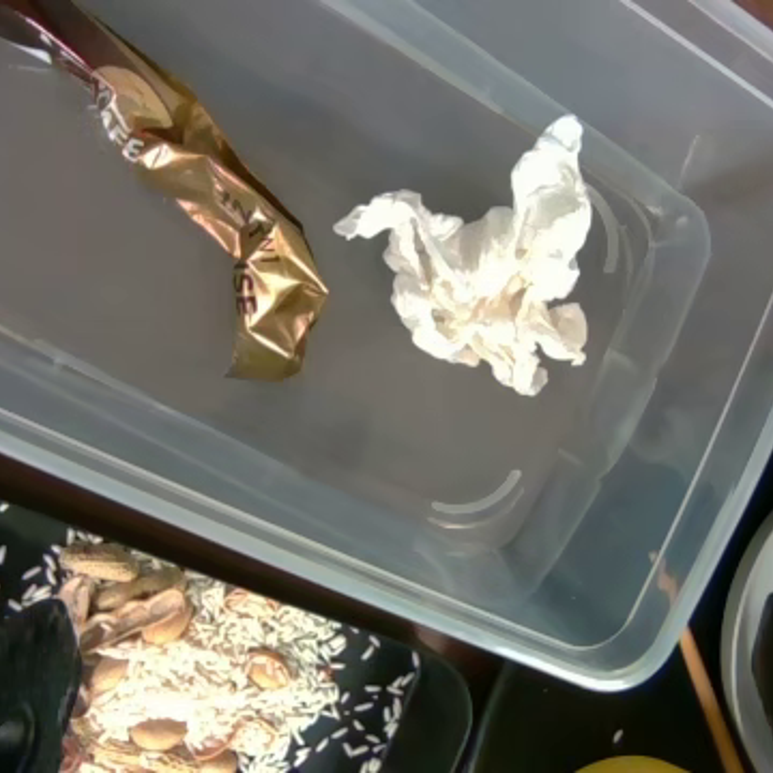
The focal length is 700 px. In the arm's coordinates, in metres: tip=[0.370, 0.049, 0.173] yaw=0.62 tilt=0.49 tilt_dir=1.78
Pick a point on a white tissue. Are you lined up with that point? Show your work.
White tissue: pixel (486, 269)
Going straight down, the gripper lands at: (320, 470)
Offset right in the image ≈ 0.053 m
Offset up in the image ≈ 0.074 m
Image right, in the arm's axes = (cos(yaw), sin(yaw)) = (cos(0.62), sin(0.62)) = (0.814, 0.581)
Image up, in the arm's axes = (-sin(yaw), cos(yaw)) = (-0.581, 0.814)
Move = offset right × image right + offset up × image up = 0.053 × (0.814, 0.581) + 0.074 × (-0.581, 0.814) = (0.000, 0.091) m
Goal = tip + move = (0.370, 0.049) + (0.000, 0.091) = (0.370, 0.140) m
Distance to move = √(0.000² + 0.091²) = 0.091 m
Lined up (within 0.02 m)? 0.091 ≥ 0.02, so no
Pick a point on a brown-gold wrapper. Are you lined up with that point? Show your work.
Brown-gold wrapper: pixel (155, 119)
Going straight down, the gripper lands at: (320, 470)
Offset right in the image ≈ -0.057 m
Offset up in the image ≈ 0.120 m
Image right, in the arm's axes = (cos(yaw), sin(yaw)) = (cos(0.62), sin(0.62)) = (0.814, 0.581)
Image up, in the arm's axes = (-sin(yaw), cos(yaw)) = (-0.581, 0.814)
Move = offset right × image right + offset up × image up = -0.057 × (0.814, 0.581) + 0.120 × (-0.581, 0.814) = (-0.116, 0.065) m
Goal = tip + move = (0.370, 0.049) + (-0.116, 0.065) = (0.254, 0.114) m
Distance to move = √((-0.116)² + 0.065²) = 0.133 m
Lined up (within 0.02 m)? 0.133 ≥ 0.02, so no
